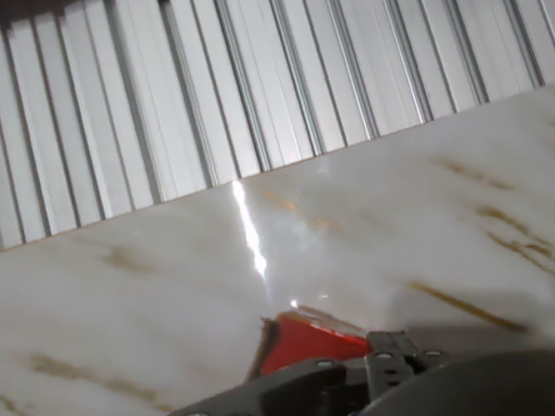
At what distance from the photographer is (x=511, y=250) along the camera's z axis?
43.2cm

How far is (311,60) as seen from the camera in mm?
467

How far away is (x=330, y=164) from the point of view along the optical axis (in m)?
0.453

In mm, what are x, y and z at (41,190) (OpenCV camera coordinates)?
(-193, -14, 472)

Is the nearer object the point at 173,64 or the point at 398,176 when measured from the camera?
the point at 398,176

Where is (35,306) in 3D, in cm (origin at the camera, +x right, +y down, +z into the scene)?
(-19.2, 7.8, 45.5)

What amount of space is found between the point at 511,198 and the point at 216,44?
269mm

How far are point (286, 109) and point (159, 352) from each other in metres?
0.219

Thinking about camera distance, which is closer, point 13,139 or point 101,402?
point 101,402

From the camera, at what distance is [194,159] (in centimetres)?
46.4

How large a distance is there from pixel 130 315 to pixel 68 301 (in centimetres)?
5.2

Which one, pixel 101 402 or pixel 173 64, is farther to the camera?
pixel 173 64

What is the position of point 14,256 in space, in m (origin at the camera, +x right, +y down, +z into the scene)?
(-0.211, 0.039, 0.463)

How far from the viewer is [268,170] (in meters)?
0.458

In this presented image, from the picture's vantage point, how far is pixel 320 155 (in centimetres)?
45.4

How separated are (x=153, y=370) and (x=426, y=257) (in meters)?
0.230

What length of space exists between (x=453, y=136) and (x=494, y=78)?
0.059m

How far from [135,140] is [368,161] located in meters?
0.191

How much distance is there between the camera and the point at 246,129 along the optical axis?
0.464m

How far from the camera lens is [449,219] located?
0.439 metres

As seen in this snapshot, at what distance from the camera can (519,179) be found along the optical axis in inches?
17.26
